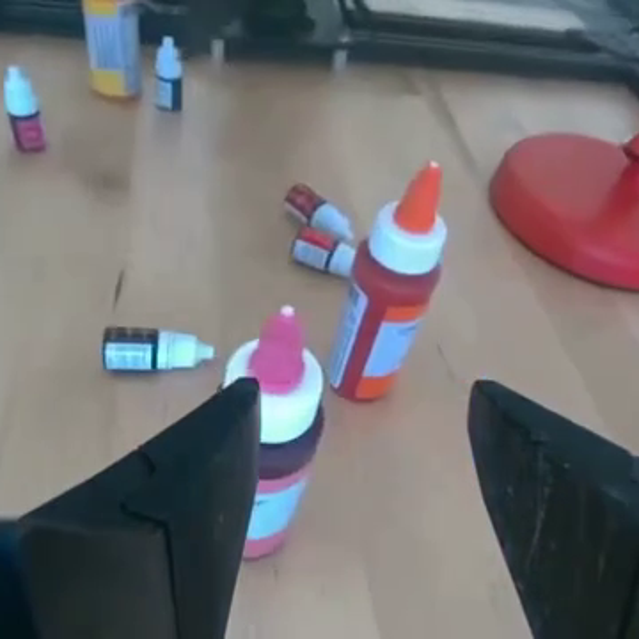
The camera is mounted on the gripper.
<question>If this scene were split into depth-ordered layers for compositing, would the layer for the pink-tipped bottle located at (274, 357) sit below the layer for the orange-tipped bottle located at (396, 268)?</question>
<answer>no</answer>
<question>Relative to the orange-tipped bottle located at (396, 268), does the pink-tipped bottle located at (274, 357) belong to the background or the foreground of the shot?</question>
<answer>the foreground</answer>
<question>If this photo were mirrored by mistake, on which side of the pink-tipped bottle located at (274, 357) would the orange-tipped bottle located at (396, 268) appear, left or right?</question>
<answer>left</answer>
